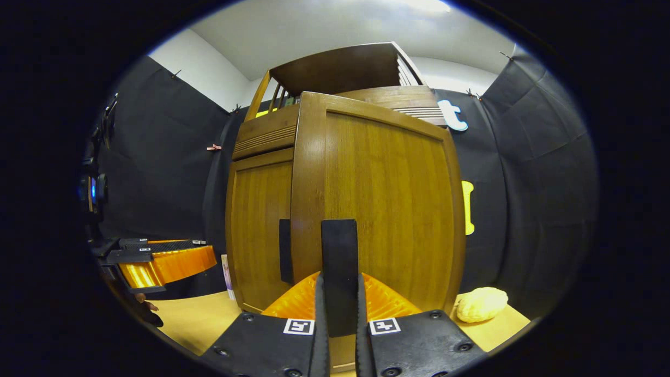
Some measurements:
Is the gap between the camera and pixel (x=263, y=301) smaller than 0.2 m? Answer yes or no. No
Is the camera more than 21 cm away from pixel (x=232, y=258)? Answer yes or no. Yes
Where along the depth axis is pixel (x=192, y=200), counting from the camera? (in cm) It's 78.7 cm away.
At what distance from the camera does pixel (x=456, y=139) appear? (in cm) Depth: 80.7 cm.
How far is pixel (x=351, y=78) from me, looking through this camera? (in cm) Approximately 67.9 cm.
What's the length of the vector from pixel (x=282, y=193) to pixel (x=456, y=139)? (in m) About 0.993 m, straight-line.
